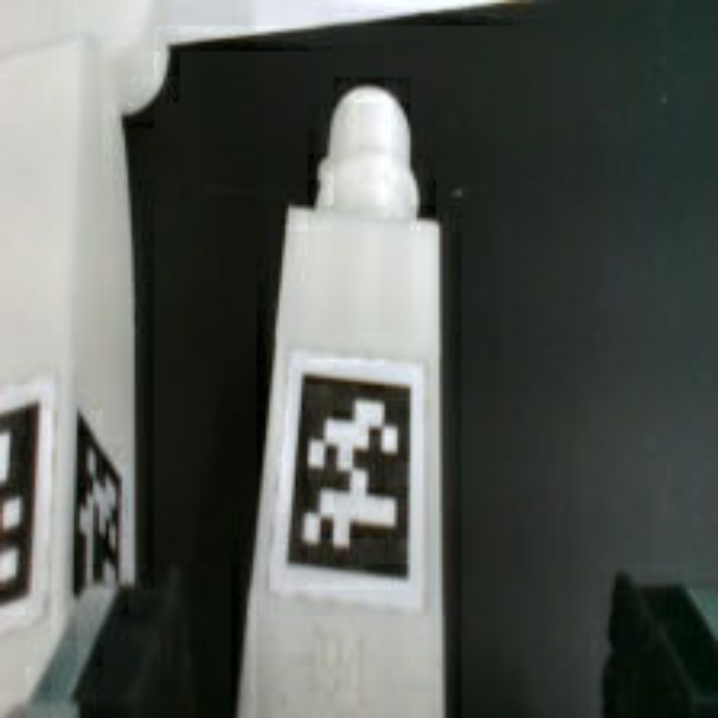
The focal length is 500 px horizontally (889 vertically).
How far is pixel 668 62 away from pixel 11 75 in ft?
0.577

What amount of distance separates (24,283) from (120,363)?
2.3 centimetres

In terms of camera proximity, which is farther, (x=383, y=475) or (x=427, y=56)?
(x=427, y=56)

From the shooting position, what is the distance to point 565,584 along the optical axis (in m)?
0.111

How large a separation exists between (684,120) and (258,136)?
0.406 feet

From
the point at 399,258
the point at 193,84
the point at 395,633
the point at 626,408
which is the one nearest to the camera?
the point at 395,633

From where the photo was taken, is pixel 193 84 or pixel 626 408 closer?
pixel 626 408

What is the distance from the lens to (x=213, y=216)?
0.452 ft

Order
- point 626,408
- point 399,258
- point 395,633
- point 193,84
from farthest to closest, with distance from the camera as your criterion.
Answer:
point 193,84 > point 626,408 > point 399,258 > point 395,633

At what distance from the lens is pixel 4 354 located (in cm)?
9.1

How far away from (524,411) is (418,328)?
0.140 ft

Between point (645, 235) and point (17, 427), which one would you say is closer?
point (17, 427)

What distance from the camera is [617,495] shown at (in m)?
0.116

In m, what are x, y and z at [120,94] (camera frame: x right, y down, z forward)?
(-0.064, -0.038, 0.132)

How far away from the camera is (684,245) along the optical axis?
13.6 cm

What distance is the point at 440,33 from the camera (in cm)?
15.7

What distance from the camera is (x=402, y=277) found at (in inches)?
3.75

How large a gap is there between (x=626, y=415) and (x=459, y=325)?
4.1 centimetres

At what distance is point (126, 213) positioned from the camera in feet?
0.427

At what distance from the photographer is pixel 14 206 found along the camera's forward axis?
0.101m

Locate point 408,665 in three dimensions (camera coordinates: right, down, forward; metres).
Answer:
(0.007, 0.026, 0.075)

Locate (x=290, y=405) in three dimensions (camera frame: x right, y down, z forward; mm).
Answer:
(-13, 5, 87)

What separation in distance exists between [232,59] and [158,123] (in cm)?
2.4
